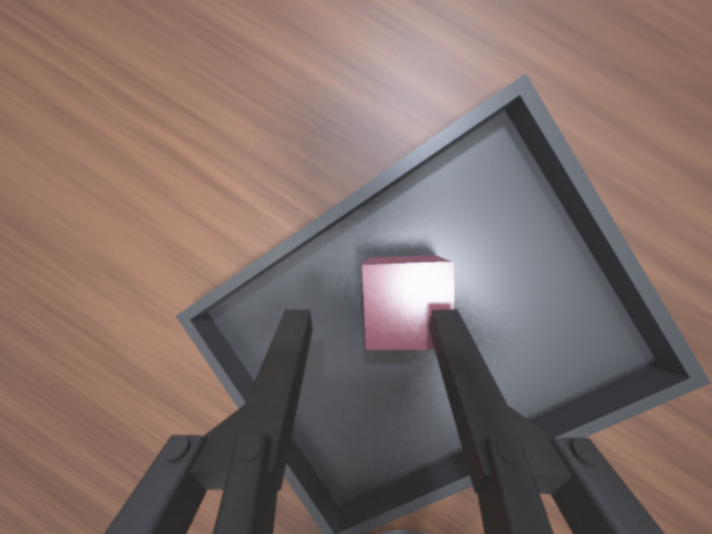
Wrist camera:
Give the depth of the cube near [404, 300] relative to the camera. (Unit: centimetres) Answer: around 9.8 centimetres
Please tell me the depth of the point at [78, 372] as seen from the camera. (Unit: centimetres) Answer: around 16.4 centimetres
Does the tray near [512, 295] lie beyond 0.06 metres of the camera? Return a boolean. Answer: true
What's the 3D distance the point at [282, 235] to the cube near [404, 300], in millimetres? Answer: around 74 millimetres
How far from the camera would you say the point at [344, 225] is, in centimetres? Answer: around 13.0 centimetres
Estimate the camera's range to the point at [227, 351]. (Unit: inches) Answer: around 5.6 inches
